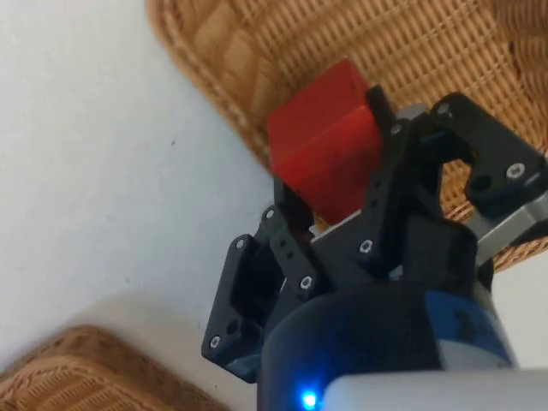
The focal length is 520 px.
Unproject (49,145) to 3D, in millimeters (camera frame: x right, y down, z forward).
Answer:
(-160, -49, 370)

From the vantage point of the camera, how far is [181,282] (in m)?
0.459

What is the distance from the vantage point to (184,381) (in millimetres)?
542

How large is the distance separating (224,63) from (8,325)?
13.63 inches

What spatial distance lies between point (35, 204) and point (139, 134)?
10.6cm

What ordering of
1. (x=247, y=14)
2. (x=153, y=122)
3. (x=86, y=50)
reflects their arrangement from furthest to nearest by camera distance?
(x=153, y=122) > (x=86, y=50) > (x=247, y=14)

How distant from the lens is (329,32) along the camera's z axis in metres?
0.316

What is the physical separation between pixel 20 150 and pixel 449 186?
306 mm

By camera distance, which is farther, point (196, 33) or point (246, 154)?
point (246, 154)

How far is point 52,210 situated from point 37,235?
0.030m

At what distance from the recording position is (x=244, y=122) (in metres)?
0.292

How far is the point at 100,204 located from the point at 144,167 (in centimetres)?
5.0

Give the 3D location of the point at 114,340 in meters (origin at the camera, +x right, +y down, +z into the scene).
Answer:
(-0.151, 0.118, 0.491)

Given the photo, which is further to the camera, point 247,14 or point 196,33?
point 247,14

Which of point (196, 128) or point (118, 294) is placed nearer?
point (196, 128)

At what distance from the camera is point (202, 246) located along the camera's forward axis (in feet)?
1.426

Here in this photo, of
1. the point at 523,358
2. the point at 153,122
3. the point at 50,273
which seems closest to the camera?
the point at 153,122

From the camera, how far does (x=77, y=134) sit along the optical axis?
36.6 cm

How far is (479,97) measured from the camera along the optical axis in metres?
0.343

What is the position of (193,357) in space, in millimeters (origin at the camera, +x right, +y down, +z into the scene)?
(-83, 144, 525)

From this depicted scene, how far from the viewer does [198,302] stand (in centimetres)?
47.6

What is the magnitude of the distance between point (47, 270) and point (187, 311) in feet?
0.410

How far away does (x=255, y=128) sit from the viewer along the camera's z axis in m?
0.298
